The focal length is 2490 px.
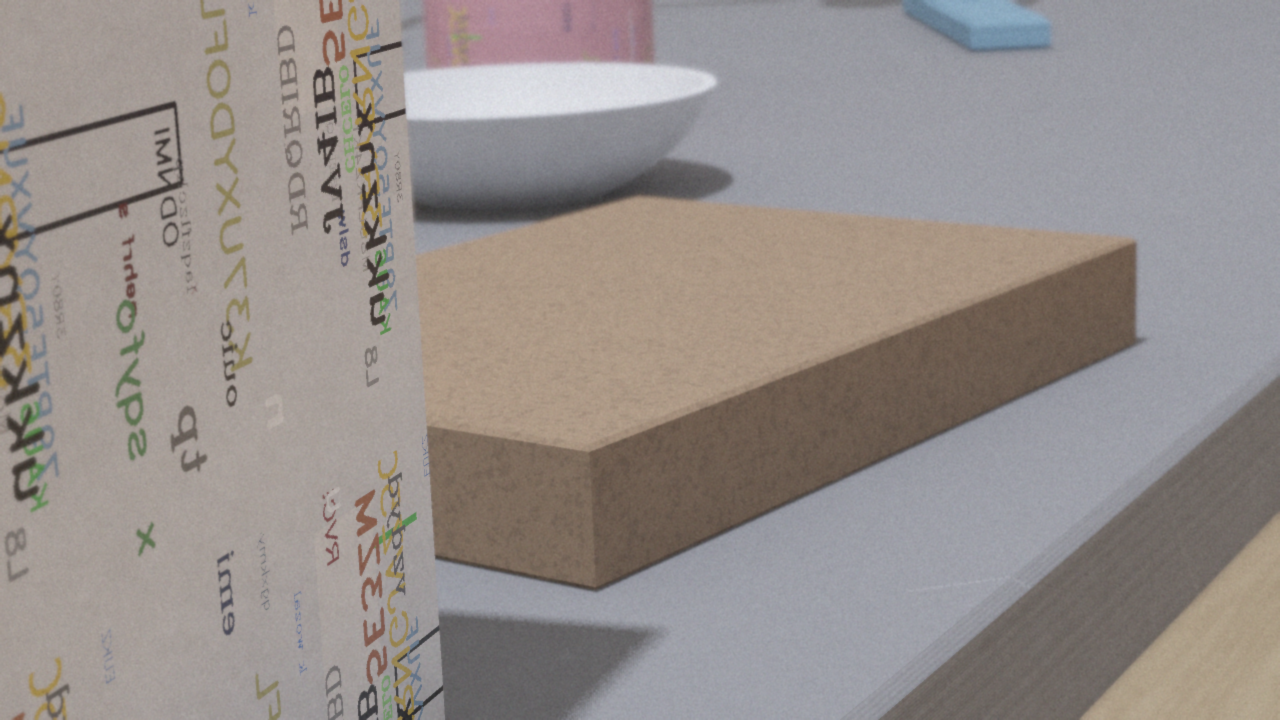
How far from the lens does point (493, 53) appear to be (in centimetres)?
76.1

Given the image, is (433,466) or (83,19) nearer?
(83,19)

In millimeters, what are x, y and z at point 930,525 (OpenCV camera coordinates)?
(42, 24, 357)

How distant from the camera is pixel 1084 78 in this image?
840 mm

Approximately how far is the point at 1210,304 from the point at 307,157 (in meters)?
0.286

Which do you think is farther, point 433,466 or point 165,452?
point 433,466

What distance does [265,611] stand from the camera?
0.240 meters

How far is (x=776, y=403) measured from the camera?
1.194ft

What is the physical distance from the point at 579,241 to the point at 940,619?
0.566 feet

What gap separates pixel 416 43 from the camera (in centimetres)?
104.4

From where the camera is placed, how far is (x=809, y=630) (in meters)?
0.315

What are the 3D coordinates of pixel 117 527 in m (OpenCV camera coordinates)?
(-0.045, 0.014, 0.214)

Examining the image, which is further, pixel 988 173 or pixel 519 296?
pixel 988 173

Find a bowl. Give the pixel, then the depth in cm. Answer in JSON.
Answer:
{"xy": [543, 142], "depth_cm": 60.3}

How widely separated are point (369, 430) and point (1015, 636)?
10.9 cm

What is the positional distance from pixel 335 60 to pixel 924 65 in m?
0.663

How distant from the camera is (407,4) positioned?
4.032 ft

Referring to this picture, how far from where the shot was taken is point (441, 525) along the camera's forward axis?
1.142ft
